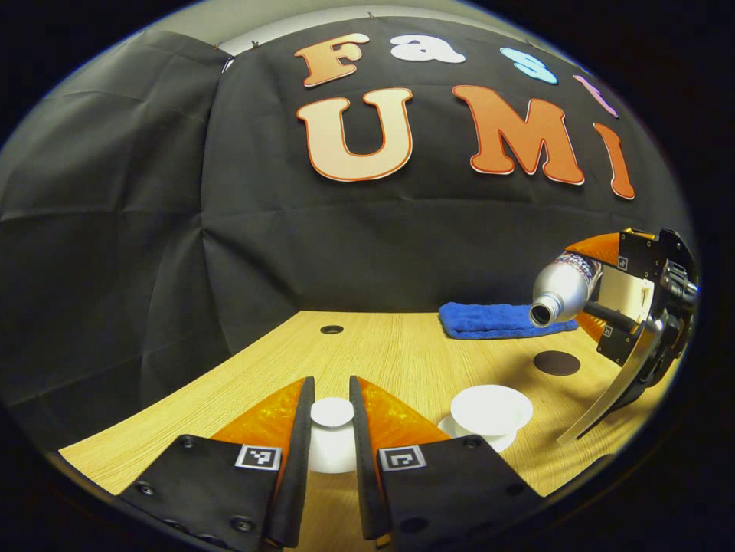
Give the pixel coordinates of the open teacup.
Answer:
(491, 405)

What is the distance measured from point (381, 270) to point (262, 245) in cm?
30.1

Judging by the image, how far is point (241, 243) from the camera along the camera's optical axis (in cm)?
55.9

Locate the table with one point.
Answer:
[388,353]

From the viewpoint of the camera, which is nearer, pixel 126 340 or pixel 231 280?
pixel 126 340

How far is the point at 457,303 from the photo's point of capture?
59.0cm

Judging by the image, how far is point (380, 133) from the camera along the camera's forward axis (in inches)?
18.77

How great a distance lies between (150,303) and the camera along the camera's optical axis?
1.355ft

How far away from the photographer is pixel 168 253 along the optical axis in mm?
466

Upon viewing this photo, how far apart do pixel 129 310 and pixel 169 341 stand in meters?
0.152

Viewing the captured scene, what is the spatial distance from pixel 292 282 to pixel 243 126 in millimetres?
493

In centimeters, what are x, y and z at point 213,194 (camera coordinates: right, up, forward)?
(-38.8, 24.6, 51.0)

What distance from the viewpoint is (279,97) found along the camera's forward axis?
0.440 m

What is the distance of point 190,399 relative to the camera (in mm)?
224

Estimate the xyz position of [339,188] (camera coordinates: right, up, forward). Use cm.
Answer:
(-5.8, 22.4, 52.3)

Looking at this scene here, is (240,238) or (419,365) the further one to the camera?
(240,238)

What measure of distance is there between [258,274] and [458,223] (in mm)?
516

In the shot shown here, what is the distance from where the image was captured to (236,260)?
57.3cm
